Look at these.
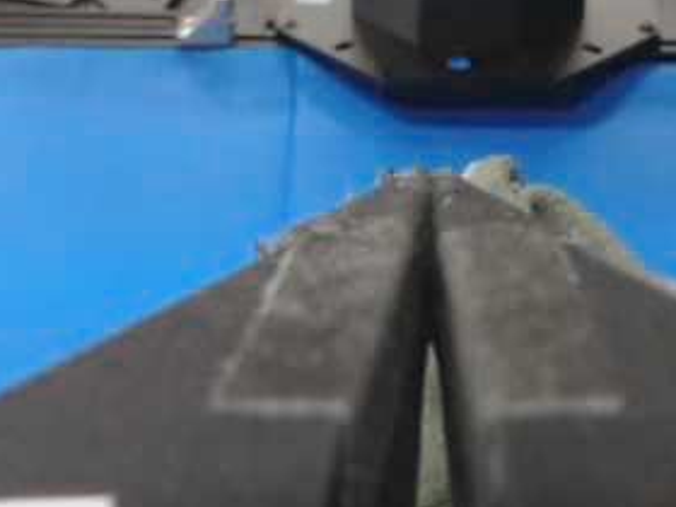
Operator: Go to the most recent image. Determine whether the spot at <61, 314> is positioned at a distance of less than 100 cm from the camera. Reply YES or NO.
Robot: YES
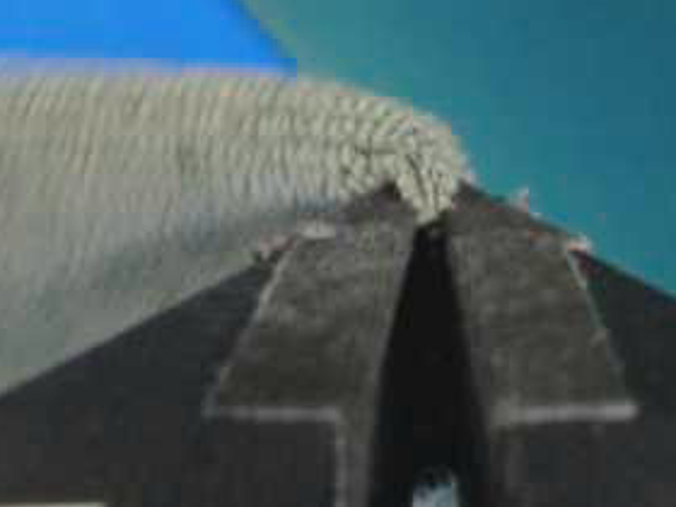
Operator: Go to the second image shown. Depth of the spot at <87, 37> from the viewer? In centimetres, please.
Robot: Roughly 49.5 cm
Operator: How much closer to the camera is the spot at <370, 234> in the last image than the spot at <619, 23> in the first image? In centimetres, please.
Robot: 66.8 cm
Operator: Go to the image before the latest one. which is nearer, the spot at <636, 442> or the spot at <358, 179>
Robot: The spot at <636, 442>
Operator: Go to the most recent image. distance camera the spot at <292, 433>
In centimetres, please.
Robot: Roughly 8.9 cm
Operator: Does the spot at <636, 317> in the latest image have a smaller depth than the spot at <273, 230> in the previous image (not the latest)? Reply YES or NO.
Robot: YES
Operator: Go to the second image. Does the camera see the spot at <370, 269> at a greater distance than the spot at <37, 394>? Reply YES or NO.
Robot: YES
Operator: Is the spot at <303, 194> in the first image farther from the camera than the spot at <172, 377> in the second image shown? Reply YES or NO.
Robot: YES
